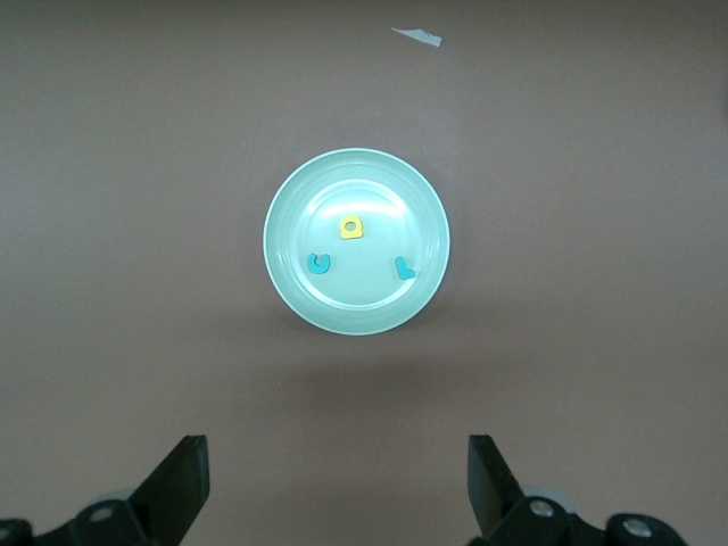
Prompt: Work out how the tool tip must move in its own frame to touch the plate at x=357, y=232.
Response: left by 0.1 centimeters; up by 8.3 centimeters; forward by 32.8 centimeters

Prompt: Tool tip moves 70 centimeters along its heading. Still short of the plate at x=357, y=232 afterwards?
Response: no

